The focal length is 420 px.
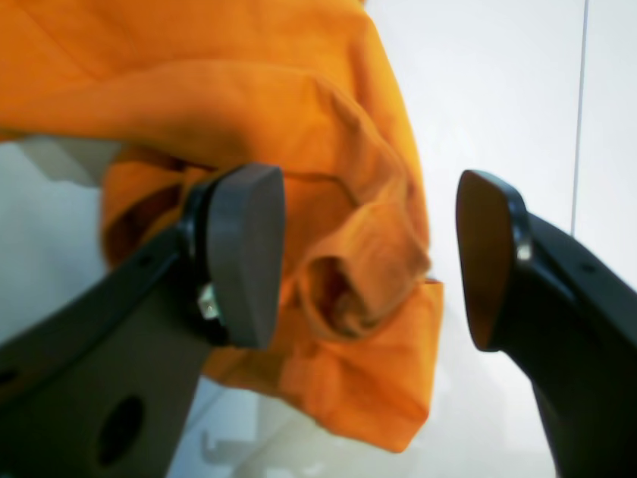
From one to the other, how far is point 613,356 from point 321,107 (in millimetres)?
154

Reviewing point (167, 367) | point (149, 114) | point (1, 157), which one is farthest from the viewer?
point (1, 157)

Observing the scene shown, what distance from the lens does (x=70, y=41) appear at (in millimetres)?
223

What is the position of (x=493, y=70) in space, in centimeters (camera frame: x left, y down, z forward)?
(-8.9, -8.5, 20.1)

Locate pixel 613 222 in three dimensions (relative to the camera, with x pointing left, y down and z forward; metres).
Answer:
(-0.144, -0.008, 0.188)

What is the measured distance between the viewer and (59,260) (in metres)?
0.256

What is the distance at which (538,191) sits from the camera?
19.6cm

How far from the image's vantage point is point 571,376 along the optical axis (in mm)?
67

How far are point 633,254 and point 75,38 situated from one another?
0.976 ft

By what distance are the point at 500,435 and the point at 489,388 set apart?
0.024 m

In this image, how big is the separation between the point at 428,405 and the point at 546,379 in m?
0.130

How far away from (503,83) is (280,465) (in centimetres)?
23.1

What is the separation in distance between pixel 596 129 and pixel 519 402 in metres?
0.141

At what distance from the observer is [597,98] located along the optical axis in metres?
0.190

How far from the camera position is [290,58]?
19.0cm

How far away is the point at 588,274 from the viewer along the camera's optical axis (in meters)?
0.068

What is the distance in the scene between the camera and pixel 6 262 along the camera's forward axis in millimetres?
264

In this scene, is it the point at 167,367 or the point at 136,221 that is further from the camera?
the point at 136,221

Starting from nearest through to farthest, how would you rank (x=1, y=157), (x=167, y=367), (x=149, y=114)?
1. (x=167, y=367)
2. (x=149, y=114)
3. (x=1, y=157)

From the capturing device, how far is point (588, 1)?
192 mm

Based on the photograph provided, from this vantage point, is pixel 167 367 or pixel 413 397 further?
pixel 413 397

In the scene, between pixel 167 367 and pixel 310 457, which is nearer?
pixel 167 367

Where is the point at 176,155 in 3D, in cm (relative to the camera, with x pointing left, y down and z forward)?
(6.6, -3.9, 20.6)
